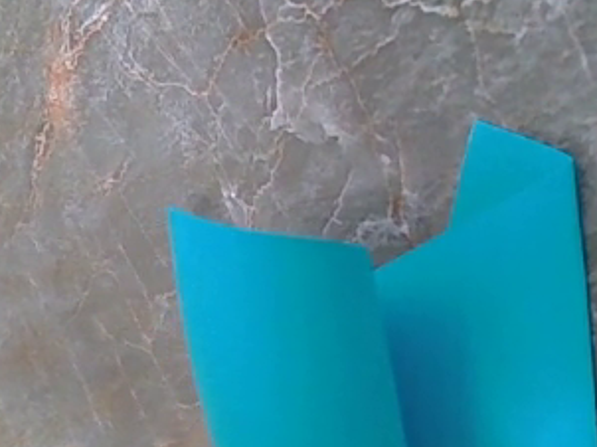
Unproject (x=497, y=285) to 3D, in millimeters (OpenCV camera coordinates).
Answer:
(22, 7, 84)

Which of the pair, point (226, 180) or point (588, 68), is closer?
point (588, 68)

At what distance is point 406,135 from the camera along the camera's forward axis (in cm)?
9.4

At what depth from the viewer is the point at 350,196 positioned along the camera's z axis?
10.3cm

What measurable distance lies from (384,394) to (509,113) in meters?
0.033

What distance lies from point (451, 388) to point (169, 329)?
6.8cm

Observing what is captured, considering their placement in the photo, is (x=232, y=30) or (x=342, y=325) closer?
(x=342, y=325)

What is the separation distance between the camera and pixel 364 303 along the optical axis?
8.1 centimetres

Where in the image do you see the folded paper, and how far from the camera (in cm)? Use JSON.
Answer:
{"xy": [489, 362], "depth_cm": 8.6}

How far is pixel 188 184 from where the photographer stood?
0.424 ft

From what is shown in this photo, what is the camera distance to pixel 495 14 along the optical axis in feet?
0.269

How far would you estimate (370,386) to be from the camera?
81 millimetres

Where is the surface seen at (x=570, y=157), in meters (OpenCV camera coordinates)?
(0.028, -0.007, 0.078)

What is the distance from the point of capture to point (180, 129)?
0.127 meters

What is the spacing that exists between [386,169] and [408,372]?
2.5cm

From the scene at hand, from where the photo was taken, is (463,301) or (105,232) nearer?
(463,301)

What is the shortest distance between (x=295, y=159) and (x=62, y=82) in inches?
2.49

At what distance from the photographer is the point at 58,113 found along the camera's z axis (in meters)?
0.156
